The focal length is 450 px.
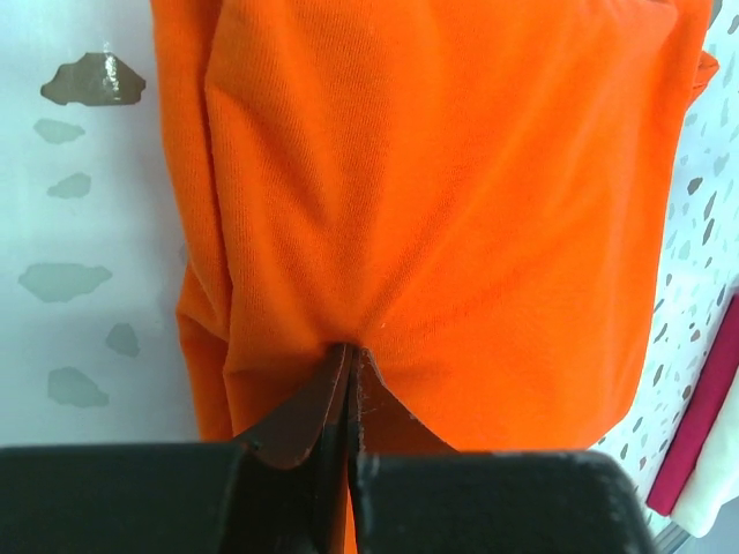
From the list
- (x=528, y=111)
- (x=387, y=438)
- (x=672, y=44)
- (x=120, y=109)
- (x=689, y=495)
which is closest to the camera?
(x=387, y=438)

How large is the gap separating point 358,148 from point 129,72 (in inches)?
2.13

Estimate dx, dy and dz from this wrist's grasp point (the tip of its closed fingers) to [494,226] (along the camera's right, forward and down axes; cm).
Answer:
(4.9, 0.6, -4.3)

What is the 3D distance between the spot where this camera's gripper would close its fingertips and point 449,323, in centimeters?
3.6

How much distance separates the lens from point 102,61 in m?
0.095

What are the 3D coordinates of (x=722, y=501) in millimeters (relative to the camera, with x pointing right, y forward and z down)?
(330, 426, 211)

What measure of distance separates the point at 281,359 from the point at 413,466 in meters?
0.095

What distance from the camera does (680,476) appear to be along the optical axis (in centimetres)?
44.3

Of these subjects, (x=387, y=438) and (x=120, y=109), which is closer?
(x=387, y=438)

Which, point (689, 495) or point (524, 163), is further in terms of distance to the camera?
point (689, 495)

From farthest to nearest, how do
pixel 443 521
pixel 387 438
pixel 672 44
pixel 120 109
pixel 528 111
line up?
pixel 672 44 → pixel 528 111 → pixel 120 109 → pixel 387 438 → pixel 443 521

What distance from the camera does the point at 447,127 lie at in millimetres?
132

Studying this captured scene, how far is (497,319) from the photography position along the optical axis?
0.165 meters

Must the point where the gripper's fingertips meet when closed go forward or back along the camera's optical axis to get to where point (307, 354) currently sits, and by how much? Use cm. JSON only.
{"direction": "back", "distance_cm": 2.0}

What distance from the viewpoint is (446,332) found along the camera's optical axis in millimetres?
156

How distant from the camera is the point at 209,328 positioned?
0.390 feet

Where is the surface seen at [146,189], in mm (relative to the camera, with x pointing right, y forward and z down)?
(-55, 107, -22)

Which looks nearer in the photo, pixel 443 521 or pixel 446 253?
pixel 443 521

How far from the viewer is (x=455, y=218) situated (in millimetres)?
143

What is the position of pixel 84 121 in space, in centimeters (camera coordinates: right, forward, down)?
(-6.3, 9.6, -3.4)

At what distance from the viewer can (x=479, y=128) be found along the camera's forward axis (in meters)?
0.139

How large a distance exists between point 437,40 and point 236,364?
102 millimetres

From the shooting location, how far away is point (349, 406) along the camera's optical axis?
0.313 ft

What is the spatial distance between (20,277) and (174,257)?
3.2cm

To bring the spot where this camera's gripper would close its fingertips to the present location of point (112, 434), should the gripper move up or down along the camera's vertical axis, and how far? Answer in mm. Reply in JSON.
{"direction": "down", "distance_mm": 17}

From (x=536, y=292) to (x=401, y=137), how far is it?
3.35 inches

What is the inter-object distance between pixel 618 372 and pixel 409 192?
16.6 centimetres
